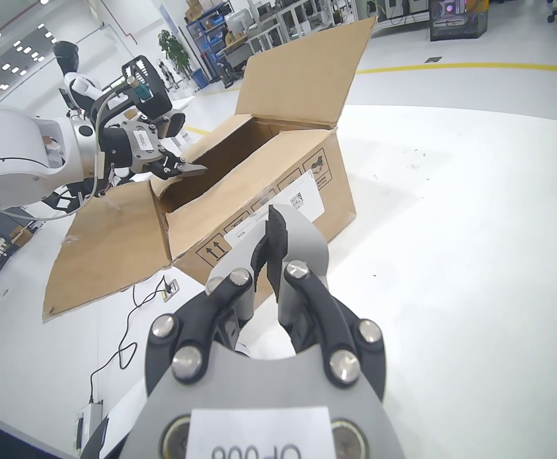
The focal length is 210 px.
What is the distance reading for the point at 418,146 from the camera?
1.226 feet

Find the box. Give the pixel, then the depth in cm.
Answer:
[261,191], 22.7 cm

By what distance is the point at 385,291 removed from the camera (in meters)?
0.255

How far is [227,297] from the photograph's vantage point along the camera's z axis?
7.9 centimetres

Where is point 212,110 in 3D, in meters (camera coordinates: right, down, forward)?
(-1.042, -2.065, 3.727)

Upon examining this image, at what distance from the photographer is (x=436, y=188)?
0.307 metres

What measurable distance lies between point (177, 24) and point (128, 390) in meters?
6.352

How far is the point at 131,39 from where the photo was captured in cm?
459.6

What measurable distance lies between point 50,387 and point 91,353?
37.9cm

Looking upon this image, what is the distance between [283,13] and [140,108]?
5316 mm

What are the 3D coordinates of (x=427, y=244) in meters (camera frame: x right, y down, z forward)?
(0.210, 0.026, 0.265)

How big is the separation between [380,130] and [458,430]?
49.5 cm

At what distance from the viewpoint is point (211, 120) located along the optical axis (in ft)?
11.024

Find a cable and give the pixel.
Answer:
(128, 322)

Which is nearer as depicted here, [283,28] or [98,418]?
[98,418]

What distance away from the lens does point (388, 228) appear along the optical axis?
303 mm

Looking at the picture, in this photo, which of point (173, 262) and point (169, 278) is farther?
point (169, 278)

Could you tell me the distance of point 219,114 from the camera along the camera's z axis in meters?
3.393

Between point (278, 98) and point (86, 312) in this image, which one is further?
point (86, 312)
